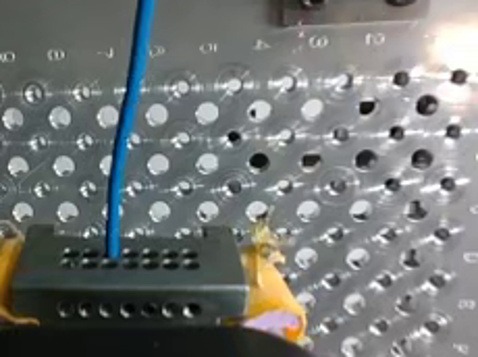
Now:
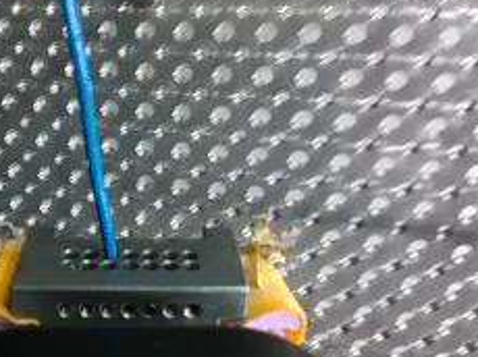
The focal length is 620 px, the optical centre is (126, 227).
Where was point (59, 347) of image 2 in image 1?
on the gripper
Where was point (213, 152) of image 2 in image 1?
out of view
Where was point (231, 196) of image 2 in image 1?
out of view
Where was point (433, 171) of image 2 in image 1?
out of view
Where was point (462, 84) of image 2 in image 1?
out of view
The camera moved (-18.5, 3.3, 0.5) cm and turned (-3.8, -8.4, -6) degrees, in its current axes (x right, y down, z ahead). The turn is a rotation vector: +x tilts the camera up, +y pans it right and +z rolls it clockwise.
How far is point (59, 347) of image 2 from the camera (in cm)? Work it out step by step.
Match in image 1: it moves with the camera, so can't triangulate
Depth ≈ 8.3 cm
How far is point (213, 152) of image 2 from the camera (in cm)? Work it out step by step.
Match in image 1: out of view, so can't triangulate
Depth ≈ 32.6 cm
